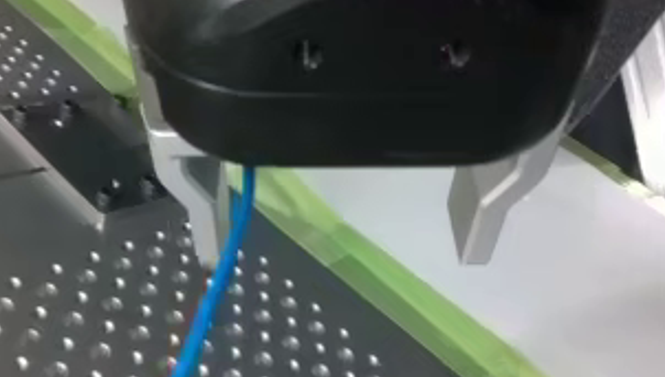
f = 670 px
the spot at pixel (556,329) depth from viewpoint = 384 mm
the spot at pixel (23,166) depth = 345 mm
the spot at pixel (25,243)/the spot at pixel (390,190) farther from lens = the spot at pixel (390,190)
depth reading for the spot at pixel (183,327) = 297 mm
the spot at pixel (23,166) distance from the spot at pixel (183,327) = 131 mm
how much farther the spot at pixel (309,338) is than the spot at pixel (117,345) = 47 mm
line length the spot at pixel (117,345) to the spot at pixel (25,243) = 71 mm
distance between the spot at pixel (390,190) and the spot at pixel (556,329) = 146 mm
